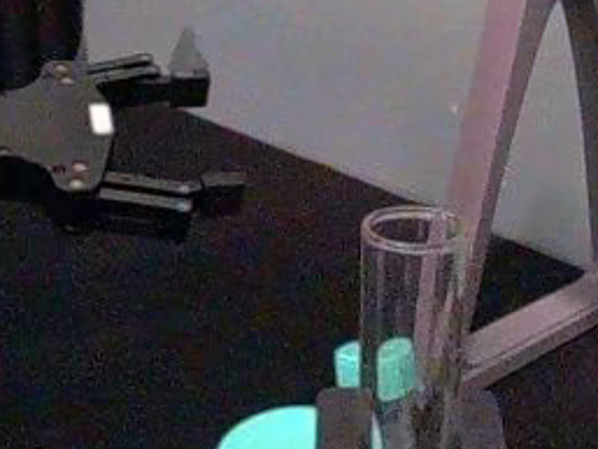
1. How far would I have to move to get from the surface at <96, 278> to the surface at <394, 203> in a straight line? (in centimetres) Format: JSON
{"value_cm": 22.2}
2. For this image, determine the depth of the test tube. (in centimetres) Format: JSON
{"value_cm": 14.1}
